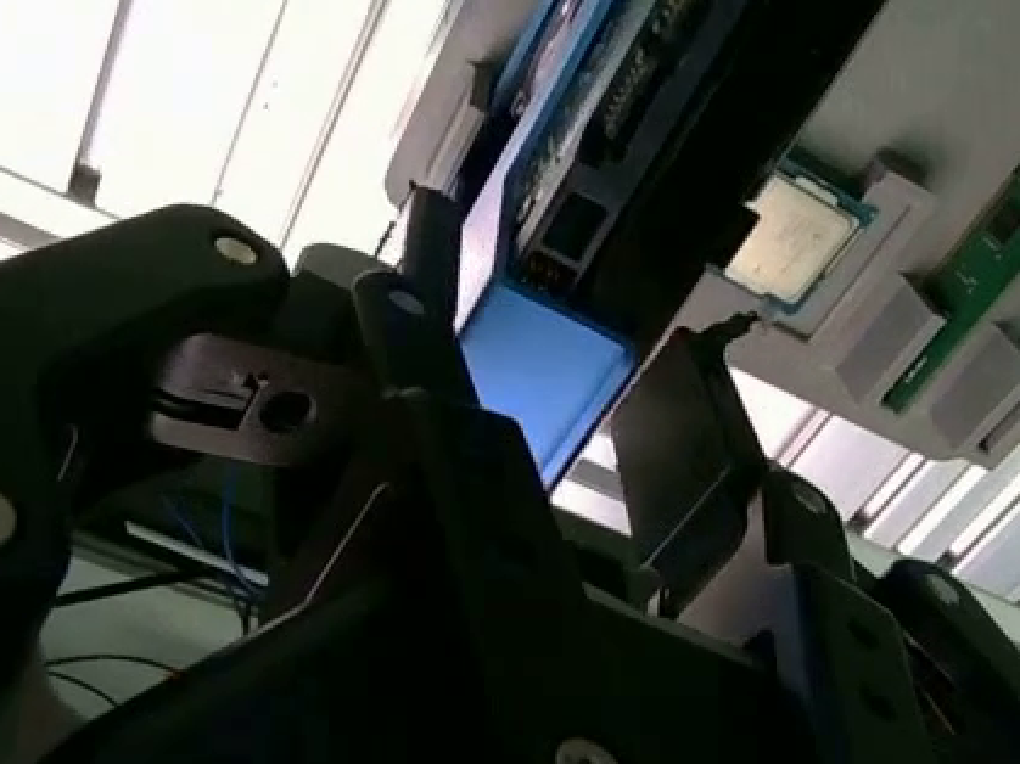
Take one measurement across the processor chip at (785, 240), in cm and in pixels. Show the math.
Real size ≈ 3.3 cm
Endpoints: (748, 289), (824, 191)
Size in the image = √((824 − 748)² + (289 − 191)²) = 124 px
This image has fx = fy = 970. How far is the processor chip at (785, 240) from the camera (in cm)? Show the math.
Depth = focal length × real size / size in the image = 970 × 3.3 / 124 = 25.8 cm
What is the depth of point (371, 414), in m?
0.099
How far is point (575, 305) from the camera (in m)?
0.125
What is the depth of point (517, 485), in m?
0.087
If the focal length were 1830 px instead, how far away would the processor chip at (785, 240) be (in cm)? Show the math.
Depth = focal length × real size / size in the image = 1830 × 3.3 / 124 = 48.7 cm
